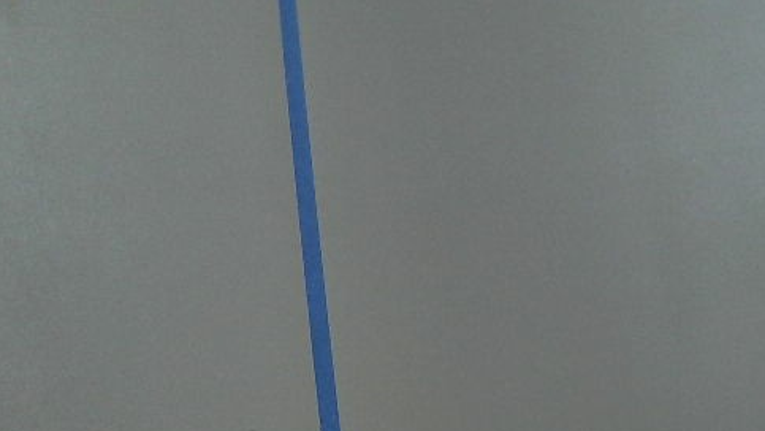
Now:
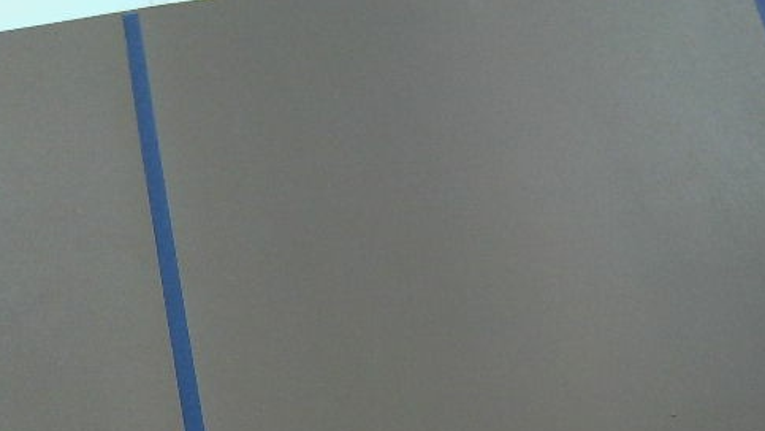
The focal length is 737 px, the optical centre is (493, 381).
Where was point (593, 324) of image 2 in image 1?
[737, 314]
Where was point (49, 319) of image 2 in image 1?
[186, 258]
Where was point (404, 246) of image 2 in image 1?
[548, 215]
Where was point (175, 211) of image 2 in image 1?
[317, 159]
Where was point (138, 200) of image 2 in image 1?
[281, 144]
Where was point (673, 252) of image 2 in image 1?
out of view
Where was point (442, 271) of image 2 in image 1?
[586, 245]
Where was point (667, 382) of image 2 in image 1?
out of view
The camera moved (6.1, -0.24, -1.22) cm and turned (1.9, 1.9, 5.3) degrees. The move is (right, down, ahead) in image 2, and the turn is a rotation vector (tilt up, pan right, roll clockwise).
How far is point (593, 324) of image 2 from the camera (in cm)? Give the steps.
Same point in image 1: (737, 314)
Lens distortion: small
Without the rotation = (737, 314) rotated by (-1.9, -1.9, -5.3) degrees = (704, 318)
Parallax in x = 704 - 593 = 111 px
Pixels from centre = 704 - 493 = 211 px
Depth = (focal length * move right - pixels from centre * move ahead) / parallax = (737 * 6.1 - 211 * (-1.22)) / 111 = (4495.7 - (-257.42)) / 111 = 4753.12 / 111 = 42.8 cm
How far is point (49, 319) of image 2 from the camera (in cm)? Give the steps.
Same point in image 1: (186, 258)
Lens distortion: small
Without the rotation = (186, 258) rotated by (-1.9, -1.9, -5.3) degrees = (149, 312)
Parallax in x = 149 - 49 = 100 px
Pixels from centre = 149 - 493 = -344 px
Depth = (focal length * move right - pixels from centre * move ahead) / parallax = (737 * 6.1 - (-344) * (-1.22)) / 100 = (4495.7 - 419.68) / 100 = 4076.02 / 100 = 40.8 cm
